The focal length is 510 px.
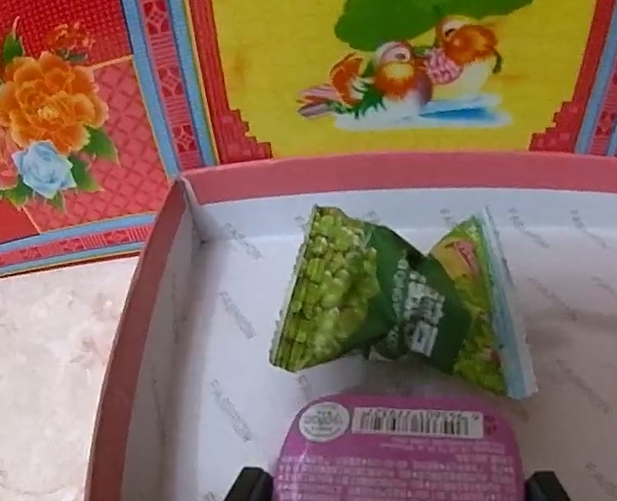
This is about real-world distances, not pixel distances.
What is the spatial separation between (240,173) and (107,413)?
9.3 cm

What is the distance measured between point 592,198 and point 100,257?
0.664 feet

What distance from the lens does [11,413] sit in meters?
0.150

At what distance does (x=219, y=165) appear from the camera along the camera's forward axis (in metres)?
0.175

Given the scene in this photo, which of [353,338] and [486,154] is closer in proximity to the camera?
[353,338]

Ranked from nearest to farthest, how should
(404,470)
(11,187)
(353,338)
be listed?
(404,470)
(353,338)
(11,187)

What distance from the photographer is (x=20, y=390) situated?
157mm

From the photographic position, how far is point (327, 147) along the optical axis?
0.172 m

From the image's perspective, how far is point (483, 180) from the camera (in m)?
0.175

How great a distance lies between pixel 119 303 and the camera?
17.9cm

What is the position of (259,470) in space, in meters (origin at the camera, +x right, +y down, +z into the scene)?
(-0.013, 0.049, 0.107)

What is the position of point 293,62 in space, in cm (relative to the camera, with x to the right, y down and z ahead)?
(-0.6, -5.9, 14.9)

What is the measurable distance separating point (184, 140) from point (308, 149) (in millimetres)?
43

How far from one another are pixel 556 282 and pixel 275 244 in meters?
0.103

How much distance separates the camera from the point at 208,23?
139 millimetres

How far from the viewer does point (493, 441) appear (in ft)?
0.341

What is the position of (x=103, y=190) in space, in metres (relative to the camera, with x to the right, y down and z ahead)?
(-0.078, -0.025, 0.179)

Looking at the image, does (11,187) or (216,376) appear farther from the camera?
(11,187)

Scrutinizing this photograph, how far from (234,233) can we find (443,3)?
10.9cm

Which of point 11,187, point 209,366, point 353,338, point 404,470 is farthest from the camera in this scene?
point 11,187

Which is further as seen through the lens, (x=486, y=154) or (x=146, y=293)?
(x=486, y=154)

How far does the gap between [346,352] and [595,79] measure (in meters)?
0.124

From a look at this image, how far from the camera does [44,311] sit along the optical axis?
182mm
